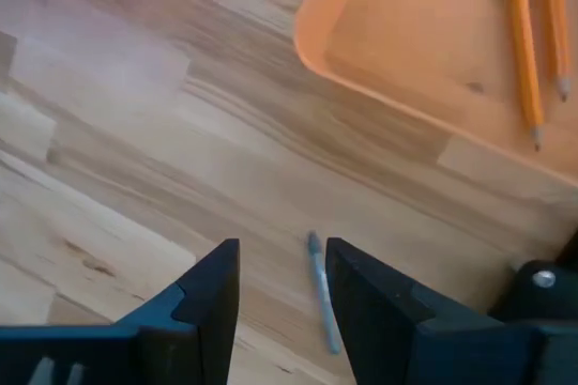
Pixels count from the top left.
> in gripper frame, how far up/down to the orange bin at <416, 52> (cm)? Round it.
Up 6 cm.
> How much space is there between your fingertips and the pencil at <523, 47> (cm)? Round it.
Around 19 cm.
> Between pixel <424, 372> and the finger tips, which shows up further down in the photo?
Pixel <424, 372>.
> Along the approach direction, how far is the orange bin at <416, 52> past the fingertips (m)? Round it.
Around 0.12 m.
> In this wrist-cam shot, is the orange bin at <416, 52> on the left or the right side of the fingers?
Right.
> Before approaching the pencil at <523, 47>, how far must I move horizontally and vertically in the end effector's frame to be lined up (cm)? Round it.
Right 14 cm; up 6 cm.
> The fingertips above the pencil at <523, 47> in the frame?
No.
